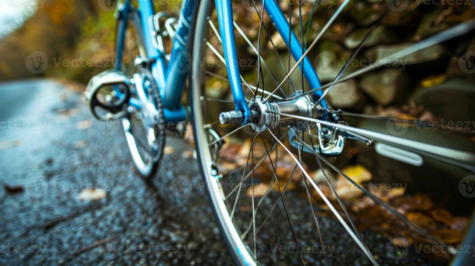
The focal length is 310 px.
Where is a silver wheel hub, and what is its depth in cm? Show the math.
Location: (287, 106)
Edge pixels: (251, 115), (321, 112)
Size in the image = √((321 − 251)² + (115 − 112)²) = 70 px
Physical size ≈ 9.1 cm
Depth = focal length × physical size / size in the image = 310 × 9.1 / 70 = 40.3 cm
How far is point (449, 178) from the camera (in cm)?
55.7
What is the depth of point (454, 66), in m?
0.576
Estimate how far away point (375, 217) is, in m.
0.595
